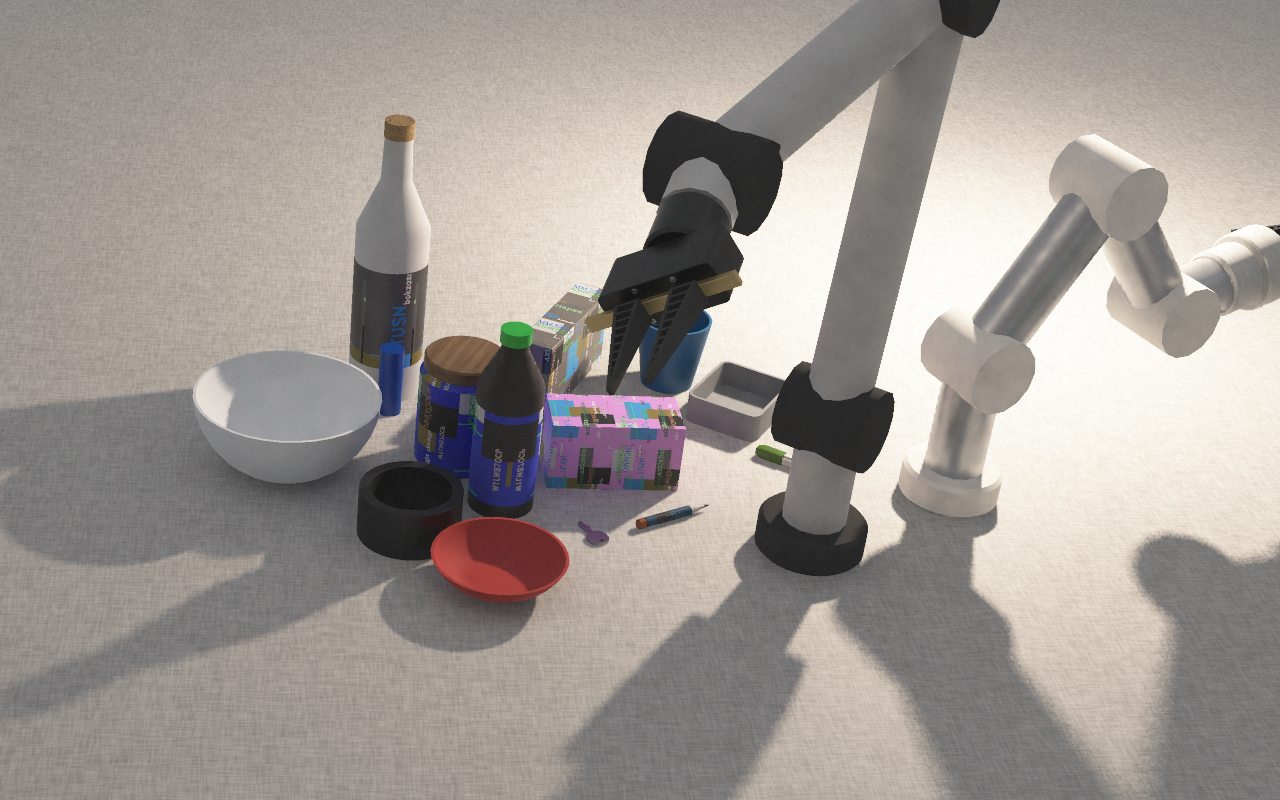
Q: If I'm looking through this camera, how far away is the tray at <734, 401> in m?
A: 2.15
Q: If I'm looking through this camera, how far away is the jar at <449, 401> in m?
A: 1.90
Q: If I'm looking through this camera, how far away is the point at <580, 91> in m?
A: 2.94
